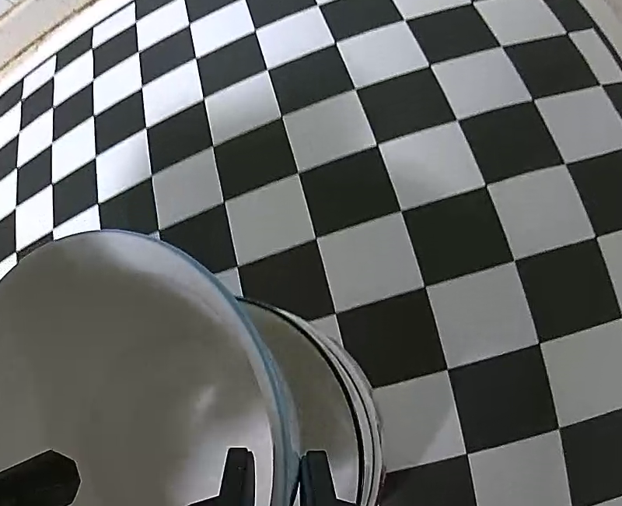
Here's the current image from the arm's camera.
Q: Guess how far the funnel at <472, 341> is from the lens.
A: I'd need a view that shows the funnel, and this one doesn't.
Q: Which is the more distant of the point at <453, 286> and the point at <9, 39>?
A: the point at <9, 39>
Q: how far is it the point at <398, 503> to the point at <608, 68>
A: 0.265 meters
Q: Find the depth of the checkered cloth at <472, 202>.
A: 0.230 meters
